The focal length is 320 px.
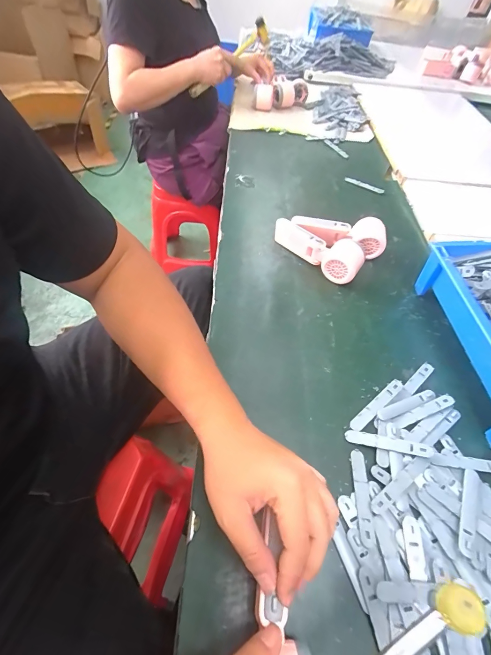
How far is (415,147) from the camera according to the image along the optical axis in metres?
1.195

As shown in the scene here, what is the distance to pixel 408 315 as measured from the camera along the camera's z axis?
504mm

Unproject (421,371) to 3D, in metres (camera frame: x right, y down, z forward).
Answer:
(0.247, 0.062, 0.432)

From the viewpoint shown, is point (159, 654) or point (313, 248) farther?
point (313, 248)

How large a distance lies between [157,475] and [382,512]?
46.6 centimetres

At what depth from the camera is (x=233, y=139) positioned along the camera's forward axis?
0.869 metres

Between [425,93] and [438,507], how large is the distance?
1385mm

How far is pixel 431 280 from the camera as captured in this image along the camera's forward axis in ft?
1.640

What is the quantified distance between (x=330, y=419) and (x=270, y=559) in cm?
17.9

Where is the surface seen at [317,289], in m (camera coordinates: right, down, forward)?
(0.123, -0.061, 0.529)

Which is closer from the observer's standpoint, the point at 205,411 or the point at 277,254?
the point at 205,411

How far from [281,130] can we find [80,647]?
109.7 centimetres

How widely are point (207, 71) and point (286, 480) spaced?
3.533ft

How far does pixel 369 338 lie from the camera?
46.9 cm

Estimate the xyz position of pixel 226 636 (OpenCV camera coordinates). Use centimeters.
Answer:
(-1.5, 26.3, 26.0)

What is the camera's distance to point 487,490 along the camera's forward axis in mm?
337

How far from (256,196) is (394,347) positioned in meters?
0.437

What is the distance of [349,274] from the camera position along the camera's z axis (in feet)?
1.677

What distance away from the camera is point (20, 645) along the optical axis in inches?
11.72

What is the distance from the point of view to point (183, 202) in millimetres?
1255

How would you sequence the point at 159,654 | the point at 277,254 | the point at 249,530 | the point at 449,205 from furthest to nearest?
1. the point at 449,205
2. the point at 277,254
3. the point at 159,654
4. the point at 249,530

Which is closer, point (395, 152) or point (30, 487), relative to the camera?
point (30, 487)

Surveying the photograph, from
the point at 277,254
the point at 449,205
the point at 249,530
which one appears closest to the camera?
the point at 249,530
